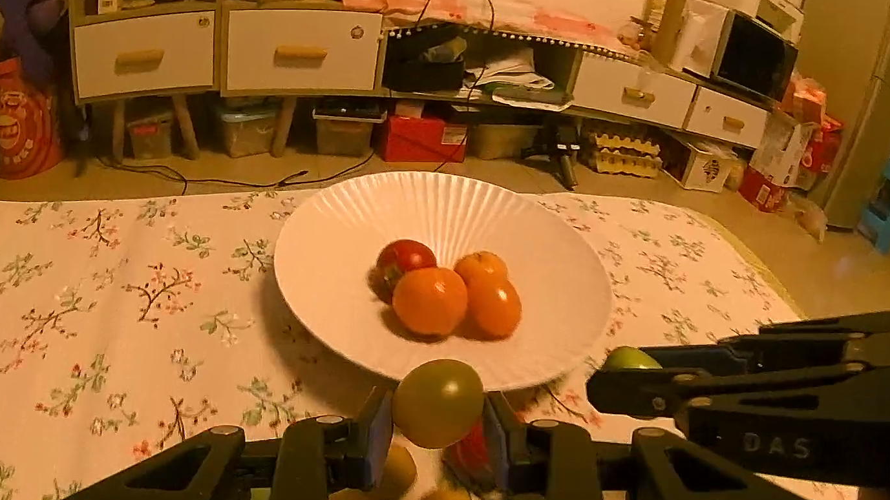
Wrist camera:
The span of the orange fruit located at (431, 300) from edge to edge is 42 mm.
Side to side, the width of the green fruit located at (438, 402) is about 30 mm.
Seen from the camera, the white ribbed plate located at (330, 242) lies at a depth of 311 mm.
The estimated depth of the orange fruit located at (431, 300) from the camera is 263 mm.
